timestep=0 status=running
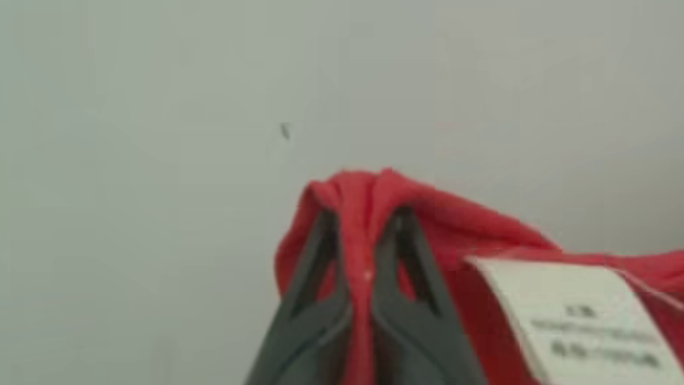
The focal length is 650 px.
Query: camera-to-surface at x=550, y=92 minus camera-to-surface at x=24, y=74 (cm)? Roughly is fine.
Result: 10 cm.
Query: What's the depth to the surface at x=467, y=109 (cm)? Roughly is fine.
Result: 35 cm.
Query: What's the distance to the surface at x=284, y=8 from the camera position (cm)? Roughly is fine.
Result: 30 cm.
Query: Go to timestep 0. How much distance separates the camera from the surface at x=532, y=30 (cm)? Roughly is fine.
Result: 35 cm.
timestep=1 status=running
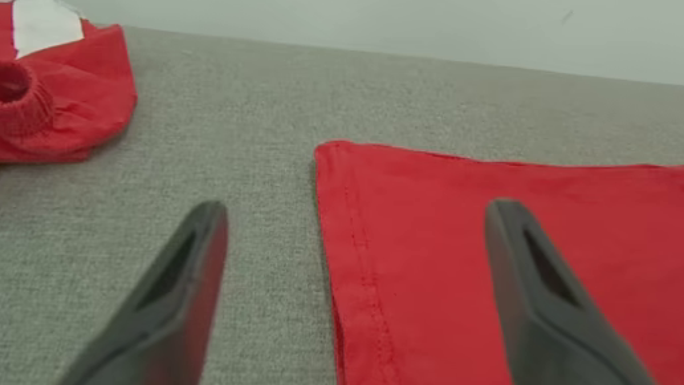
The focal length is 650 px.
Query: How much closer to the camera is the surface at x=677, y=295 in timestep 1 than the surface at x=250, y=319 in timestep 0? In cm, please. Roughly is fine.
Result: 9 cm.
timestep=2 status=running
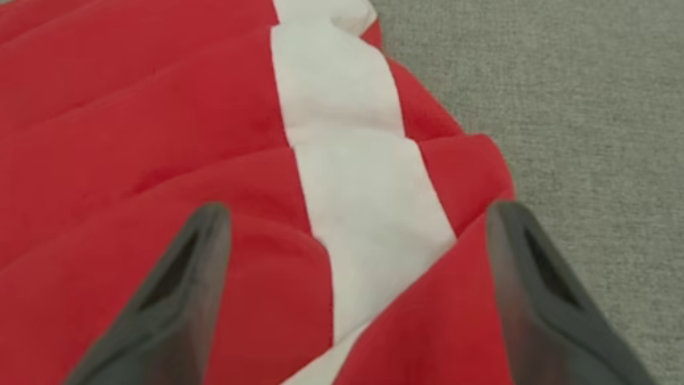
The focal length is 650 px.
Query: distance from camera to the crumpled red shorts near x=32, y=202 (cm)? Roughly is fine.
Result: 16 cm.
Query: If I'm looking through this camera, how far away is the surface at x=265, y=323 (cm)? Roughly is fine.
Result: 14 cm.
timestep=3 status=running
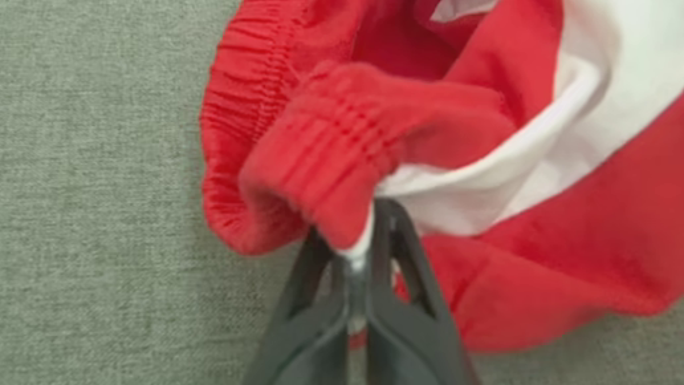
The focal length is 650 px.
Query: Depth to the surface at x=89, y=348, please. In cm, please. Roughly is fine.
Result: 15 cm.
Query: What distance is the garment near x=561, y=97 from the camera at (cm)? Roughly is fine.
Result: 12 cm.
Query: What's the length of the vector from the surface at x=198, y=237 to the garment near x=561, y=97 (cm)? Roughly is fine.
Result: 9 cm.
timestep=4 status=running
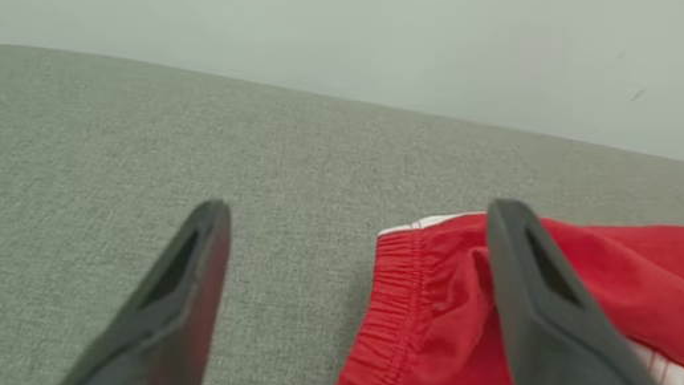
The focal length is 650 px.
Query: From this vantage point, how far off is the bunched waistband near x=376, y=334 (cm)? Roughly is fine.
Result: 21 cm.
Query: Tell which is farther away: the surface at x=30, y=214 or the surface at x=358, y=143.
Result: The surface at x=358, y=143.
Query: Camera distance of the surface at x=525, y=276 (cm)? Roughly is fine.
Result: 9 cm.
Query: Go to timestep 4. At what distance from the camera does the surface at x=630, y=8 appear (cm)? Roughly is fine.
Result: 58 cm.
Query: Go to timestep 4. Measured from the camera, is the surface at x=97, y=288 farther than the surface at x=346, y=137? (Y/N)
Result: N.
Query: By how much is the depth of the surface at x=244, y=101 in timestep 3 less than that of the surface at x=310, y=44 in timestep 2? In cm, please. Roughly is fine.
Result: 4 cm.
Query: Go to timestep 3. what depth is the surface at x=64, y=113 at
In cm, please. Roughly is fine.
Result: 18 cm.
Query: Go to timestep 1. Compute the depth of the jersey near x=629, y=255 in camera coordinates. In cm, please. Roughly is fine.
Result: 26 cm.
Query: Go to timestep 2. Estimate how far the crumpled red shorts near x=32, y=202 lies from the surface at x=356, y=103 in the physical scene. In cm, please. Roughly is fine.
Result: 9 cm.
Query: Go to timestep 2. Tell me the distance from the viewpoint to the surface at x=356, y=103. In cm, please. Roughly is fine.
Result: 18 cm.
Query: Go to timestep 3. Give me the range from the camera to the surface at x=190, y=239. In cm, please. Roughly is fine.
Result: 16 cm.
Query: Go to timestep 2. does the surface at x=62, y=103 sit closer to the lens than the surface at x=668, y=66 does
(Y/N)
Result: Y.
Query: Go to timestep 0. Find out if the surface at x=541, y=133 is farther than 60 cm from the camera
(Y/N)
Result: N.
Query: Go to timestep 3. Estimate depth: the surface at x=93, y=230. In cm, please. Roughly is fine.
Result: 16 cm.
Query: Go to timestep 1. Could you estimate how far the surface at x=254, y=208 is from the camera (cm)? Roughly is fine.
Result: 26 cm.
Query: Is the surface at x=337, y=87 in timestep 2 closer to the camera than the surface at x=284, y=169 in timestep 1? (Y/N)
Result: Y.
